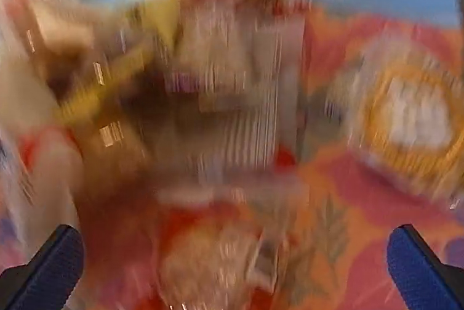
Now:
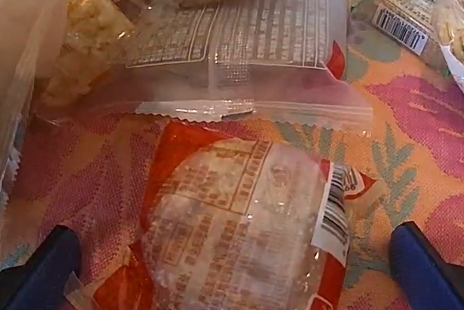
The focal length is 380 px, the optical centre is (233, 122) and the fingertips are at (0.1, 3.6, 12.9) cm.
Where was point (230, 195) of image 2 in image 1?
[204, 255]
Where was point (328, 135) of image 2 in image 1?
[283, 206]
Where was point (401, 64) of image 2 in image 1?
[341, 146]
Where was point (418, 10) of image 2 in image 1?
[350, 101]
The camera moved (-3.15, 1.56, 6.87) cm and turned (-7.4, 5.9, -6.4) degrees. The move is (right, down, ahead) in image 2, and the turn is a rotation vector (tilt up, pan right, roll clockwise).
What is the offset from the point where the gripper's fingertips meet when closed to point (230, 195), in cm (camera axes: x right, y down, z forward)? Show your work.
In image 1: (204, 255)
Lens distortion: small
With the camera's turn undone = (204, 255) rotated by (7.4, -5.9, 6.4) degrees = (154, 198)
Parallax in x = 154 − 230 = -76 px
Pixels from centre = 154 − 233 = -79 px
Depth = (focal length × move right − pixels from centre × move ahead) ÷ parallax = (380 × (-3.15) − (-79) × 6.87) ÷ (-76) = (-1197 − (-542.73)) ÷ (-76) = -654.27 ÷ (-76) = 8.6 cm
Right of the camera = (x − centre x) × depth ÷ focal length = (230 − 233) × 8.6 ÷ 380 = -0.1 cm
Down from the camera = (y − centre y) × depth ÷ focal length = (195 − 122) × 8.6 ÷ 380 = 1.7 cm
Offset = (right, down, depth) − fingertips = (-0.1, 1.7, 8.6) − (0.1, 3.6, 12.9) = (-0.2, -1.9, -4.3) cm
Between the fingers? no
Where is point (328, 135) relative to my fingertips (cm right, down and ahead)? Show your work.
In image 1: (283, 206)
Lens distortion: small
With the camera's turn undone = (283, 206) rotated by (7.4, -5.9, 6.4) degrees = (236, 158)
Parallax in x = 236 − 328 = -92 px
Pixels from centre = 236 − 233 = 3 px
Depth = (focal length × move right − pixels from centre × move ahead) ÷ parallax = (380 × (-3.15) − 3 × 6.87) ÷ (-92) = (-1197 − 20.61) ÷ (-92) = -1217.61 ÷ (-92) = 13.2 cm
Right of the camera = (x − centre x) × depth ÷ focal length = (328 − 233) × 13.2 ÷ 380 = 3.3 cm
Down from the camera = (y − centre y) × depth ÷ focal length = (135 − 122) × 13.2 ÷ 380 = 0.5 cm
Offset = (right, down, depth) − fingertips = (3.3, 0.5, 13.2) − (0.1, 3.6, 12.9) = (3.2, -3.1, 0.3) cm
Between the fingers? no
